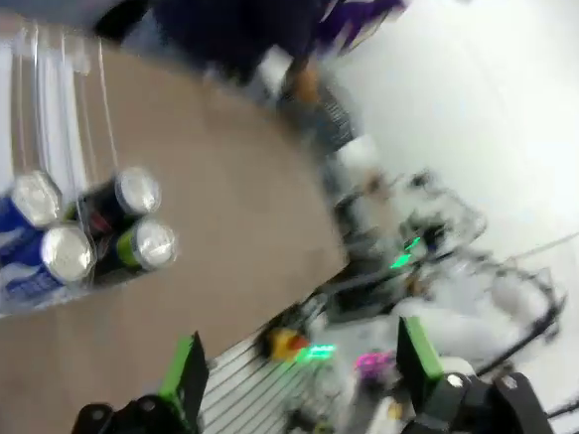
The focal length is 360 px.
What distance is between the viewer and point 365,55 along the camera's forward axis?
4698 mm

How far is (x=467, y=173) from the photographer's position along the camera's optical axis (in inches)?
169.17

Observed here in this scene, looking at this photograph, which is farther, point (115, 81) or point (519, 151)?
point (519, 151)

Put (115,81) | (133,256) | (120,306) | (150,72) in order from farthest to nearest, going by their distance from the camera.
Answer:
(150,72) → (115,81) → (120,306) → (133,256)

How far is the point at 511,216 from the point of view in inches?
160.69

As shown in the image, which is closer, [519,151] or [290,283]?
[290,283]

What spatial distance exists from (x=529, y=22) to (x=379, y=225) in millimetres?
3845

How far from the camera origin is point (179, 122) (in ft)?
2.250

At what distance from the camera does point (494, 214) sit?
4185 millimetres

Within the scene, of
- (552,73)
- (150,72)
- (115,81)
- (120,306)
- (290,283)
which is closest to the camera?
(120,306)

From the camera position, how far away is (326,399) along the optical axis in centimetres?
102.9

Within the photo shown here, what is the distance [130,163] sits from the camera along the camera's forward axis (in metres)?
0.539

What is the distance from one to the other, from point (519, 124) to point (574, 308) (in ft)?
8.524

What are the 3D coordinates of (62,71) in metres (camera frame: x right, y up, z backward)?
(-0.351, 0.227, -0.448)

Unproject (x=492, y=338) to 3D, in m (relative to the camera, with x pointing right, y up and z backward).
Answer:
(0.517, -0.308, -0.785)

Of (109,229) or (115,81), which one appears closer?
(109,229)

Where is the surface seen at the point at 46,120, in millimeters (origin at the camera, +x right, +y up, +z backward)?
(-335, 134, -406)

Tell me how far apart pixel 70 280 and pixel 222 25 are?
0.751 metres

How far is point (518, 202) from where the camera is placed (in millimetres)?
4021

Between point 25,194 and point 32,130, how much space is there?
214 millimetres

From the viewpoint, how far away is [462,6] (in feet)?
13.163

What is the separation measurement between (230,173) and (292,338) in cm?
44.6

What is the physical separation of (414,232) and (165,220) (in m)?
0.882
